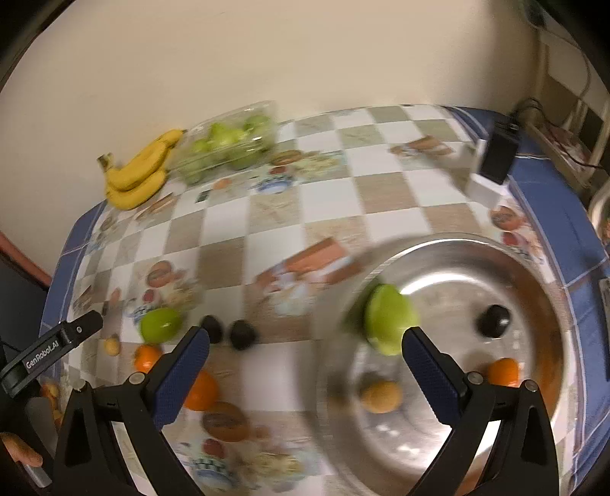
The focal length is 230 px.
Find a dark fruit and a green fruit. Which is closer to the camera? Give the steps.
Dark fruit: at (242, 334), depth ≈ 18.8 cm
Green fruit: at (390, 314), depth ≈ 15.6 cm
Comparison: 15.6 < 18.8
Closer to the camera: green fruit
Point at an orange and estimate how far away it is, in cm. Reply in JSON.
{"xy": [204, 393], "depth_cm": 16.1}
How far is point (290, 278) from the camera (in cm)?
22.3
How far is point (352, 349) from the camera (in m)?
0.171
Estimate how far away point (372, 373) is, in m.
0.165
